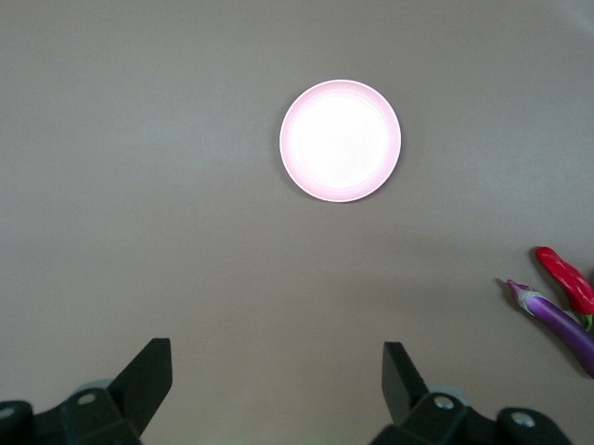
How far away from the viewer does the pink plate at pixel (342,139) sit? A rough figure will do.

Roughly 608 millimetres.

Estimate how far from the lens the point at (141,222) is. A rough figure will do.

The point at (141,222) sits about 646 millimetres away.

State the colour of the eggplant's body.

The eggplant's body is purple.

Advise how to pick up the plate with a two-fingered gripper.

Grip the plate gently by its rim and keep it level while lifting.

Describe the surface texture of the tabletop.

The tabletop looks smooth and plain, with a soft sheen where light reflects off it.

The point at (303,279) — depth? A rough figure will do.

Looks like 642 millimetres.

